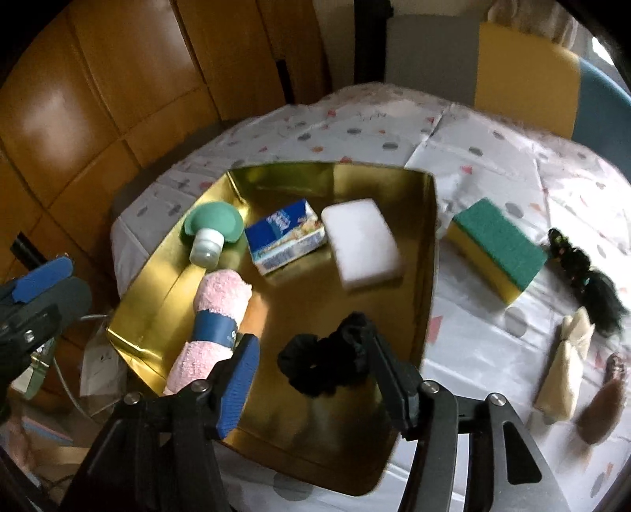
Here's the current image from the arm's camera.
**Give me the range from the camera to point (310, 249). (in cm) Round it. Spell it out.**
twenty-four centimetres

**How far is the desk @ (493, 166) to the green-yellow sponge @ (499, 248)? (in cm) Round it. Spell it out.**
twenty-five centimetres

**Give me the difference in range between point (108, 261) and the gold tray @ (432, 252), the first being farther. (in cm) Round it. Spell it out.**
fifty-one centimetres

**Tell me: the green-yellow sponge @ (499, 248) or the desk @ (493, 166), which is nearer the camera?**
the green-yellow sponge

